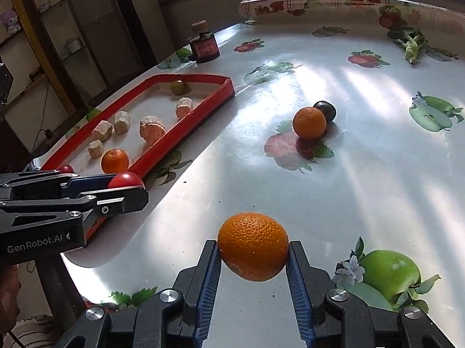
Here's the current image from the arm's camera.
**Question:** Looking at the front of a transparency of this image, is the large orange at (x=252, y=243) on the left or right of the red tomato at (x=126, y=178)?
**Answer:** right

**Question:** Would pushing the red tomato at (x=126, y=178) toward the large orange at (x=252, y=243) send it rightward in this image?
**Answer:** yes

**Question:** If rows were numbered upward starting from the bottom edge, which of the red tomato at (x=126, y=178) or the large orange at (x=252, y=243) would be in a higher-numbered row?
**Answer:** the red tomato

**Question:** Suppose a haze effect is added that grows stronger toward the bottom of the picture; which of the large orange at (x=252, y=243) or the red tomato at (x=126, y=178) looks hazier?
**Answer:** the large orange

